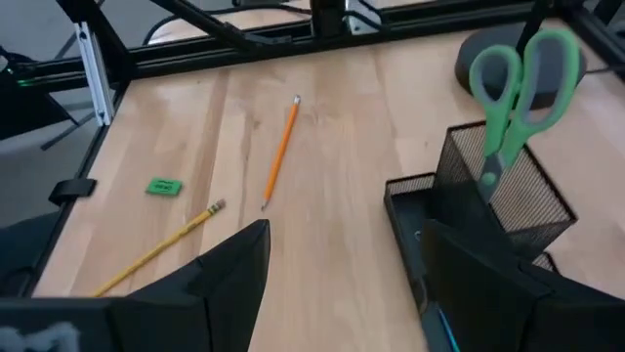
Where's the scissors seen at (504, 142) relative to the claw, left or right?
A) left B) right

B

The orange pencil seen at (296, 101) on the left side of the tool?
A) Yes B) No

A

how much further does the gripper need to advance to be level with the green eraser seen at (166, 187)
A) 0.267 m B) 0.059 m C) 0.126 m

A

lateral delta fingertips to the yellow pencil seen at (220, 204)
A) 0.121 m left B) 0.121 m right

A

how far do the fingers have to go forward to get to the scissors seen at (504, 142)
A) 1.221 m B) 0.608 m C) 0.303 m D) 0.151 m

D

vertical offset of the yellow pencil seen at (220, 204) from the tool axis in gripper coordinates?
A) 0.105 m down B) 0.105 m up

A

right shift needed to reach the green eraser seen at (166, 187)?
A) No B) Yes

A

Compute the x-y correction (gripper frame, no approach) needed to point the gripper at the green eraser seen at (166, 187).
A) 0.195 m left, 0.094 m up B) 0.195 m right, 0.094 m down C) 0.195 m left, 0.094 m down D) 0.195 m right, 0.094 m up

C

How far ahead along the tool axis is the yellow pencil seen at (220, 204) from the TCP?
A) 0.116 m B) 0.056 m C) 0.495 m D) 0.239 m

D

